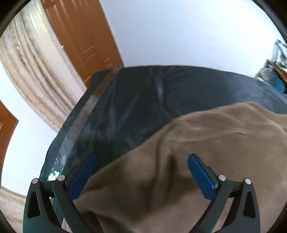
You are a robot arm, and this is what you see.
As for the dark bed cover at x=143, y=93 and the spot at pixel x=127, y=37, the farther away is the spot at pixel x=127, y=37.
The depth of the spot at pixel x=199, y=123 is 152 millimetres.
The spot at pixel x=139, y=115 has a depth from the camera of 207 millimetres.
Of the spot at pixel x=147, y=41 and the spot at pixel x=99, y=106, the one nearer the lens is the spot at pixel x=99, y=106.
The spot at pixel x=120, y=98 sits 251 millimetres from the camera.
Measured from the camera, the spot at pixel x=170, y=35 is 929 millimetres away.
